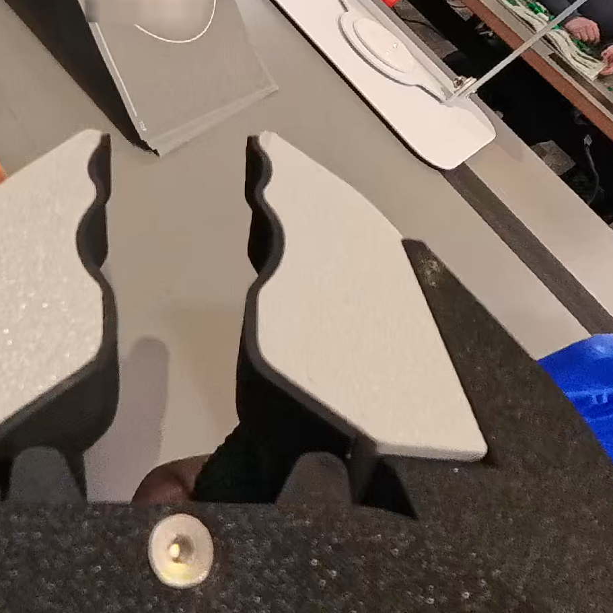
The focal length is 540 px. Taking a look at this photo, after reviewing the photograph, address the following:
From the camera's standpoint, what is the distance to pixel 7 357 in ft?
0.22

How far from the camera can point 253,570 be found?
57mm

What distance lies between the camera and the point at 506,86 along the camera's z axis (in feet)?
5.15

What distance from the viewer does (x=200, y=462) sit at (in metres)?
0.15

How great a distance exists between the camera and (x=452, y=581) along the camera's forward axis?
0.06 m

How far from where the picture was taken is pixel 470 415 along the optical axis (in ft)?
0.26

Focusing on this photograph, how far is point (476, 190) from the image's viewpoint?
0.42m

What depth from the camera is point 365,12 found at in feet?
1.50

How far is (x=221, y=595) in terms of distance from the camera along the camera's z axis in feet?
0.18
